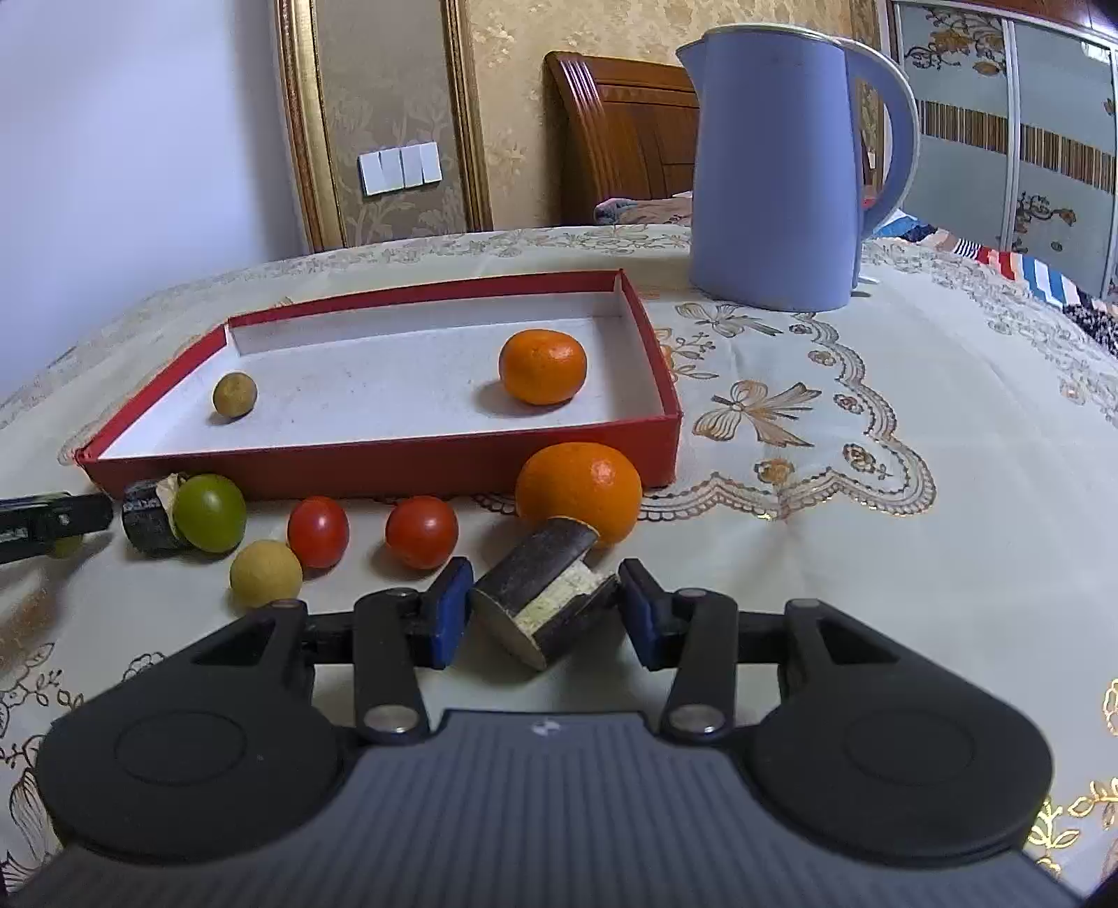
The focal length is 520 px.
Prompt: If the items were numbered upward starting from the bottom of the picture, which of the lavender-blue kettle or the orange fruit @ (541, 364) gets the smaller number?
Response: the orange fruit

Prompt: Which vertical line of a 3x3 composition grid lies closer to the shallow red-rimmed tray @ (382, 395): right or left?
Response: left

